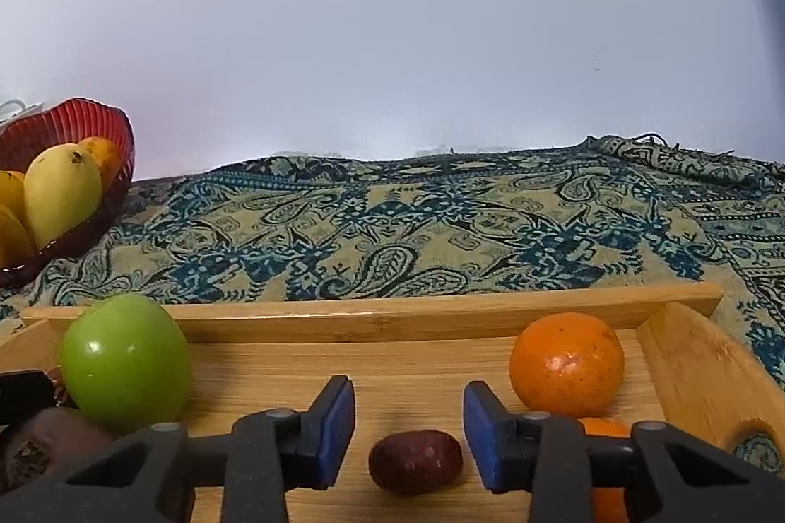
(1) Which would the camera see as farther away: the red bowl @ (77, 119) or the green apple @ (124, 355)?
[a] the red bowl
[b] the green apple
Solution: [a]
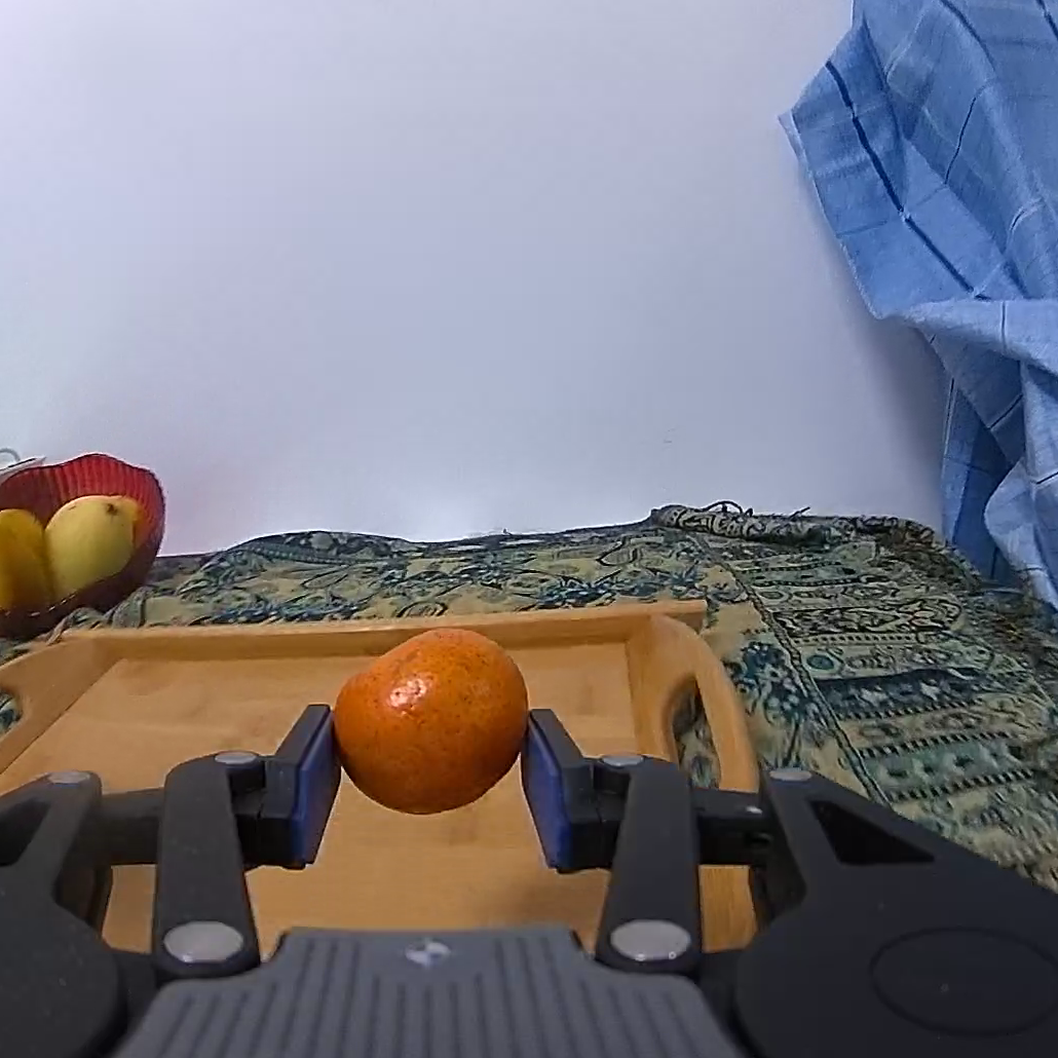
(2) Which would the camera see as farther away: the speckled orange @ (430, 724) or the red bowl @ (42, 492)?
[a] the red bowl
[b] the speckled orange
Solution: [a]
